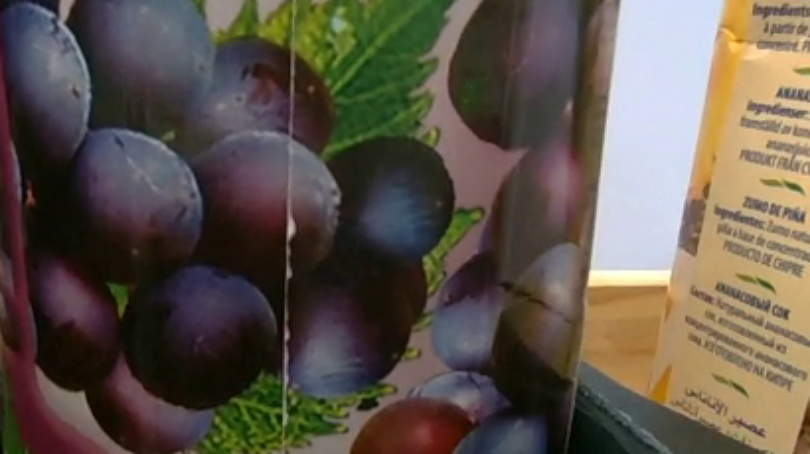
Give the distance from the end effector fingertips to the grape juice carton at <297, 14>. About 90 mm.
